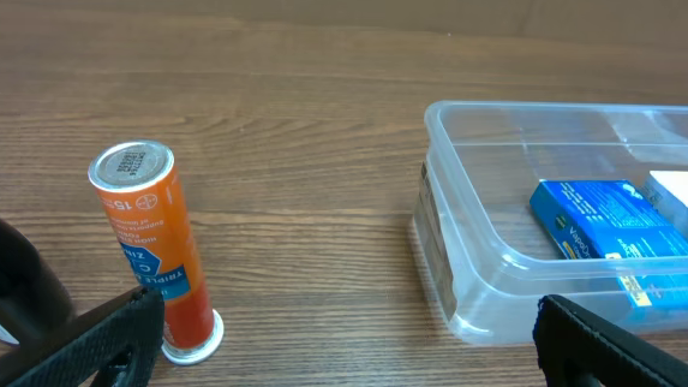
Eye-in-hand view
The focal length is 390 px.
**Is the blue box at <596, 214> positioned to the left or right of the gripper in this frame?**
right

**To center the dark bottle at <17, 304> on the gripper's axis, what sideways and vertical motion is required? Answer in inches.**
6.0 left, then 2.4 down

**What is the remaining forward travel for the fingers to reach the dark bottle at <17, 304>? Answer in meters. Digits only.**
0.061

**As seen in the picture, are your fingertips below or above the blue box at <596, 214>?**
below

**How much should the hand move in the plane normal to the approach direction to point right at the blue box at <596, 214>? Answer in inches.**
7.1 right, then 3.2 down

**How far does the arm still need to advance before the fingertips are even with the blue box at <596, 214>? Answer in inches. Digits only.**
6.7

